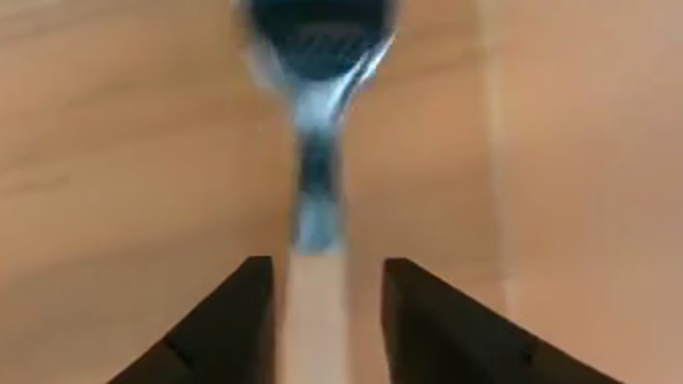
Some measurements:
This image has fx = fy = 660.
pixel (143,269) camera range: 0.134 meters
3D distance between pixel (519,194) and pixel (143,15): 0.087 meters
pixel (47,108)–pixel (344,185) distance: 0.061 meters
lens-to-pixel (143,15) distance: 0.119 meters
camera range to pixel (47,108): 0.120 meters
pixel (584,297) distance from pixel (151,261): 0.099 meters
